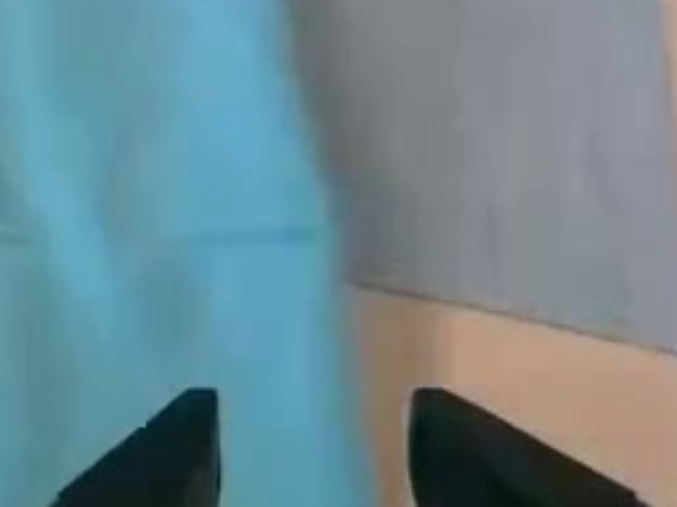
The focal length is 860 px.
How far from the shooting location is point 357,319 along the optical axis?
22.3cm

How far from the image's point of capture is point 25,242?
0.184m

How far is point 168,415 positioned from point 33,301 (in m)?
0.098

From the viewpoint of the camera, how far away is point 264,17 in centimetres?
23.0

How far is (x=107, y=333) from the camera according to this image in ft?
0.601

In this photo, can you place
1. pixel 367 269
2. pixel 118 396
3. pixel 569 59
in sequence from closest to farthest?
pixel 118 396
pixel 367 269
pixel 569 59

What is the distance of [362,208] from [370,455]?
0.225 ft

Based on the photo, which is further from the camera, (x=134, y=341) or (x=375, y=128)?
(x=375, y=128)

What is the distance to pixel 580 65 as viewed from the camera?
0.295 m

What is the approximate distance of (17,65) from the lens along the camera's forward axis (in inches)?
7.95

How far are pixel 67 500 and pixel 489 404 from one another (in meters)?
0.169

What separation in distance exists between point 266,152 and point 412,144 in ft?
0.188

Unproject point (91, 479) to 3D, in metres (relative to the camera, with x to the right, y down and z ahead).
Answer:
(-0.023, 0.021, 0.076)

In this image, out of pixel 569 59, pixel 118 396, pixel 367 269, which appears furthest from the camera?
pixel 569 59

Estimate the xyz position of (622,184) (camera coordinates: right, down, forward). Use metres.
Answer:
(0.087, -0.021, 0.280)

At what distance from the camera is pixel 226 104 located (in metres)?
0.216

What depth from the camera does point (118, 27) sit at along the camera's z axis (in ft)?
0.712

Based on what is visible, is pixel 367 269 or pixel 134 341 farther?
pixel 367 269

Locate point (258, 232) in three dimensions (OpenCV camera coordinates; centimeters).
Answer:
(-1.9, -0.5, 20.4)

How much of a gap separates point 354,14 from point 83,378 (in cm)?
14.5

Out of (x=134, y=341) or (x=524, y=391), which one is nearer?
(x=134, y=341)

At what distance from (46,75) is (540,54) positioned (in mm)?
162

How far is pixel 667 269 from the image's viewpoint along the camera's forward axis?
0.892ft
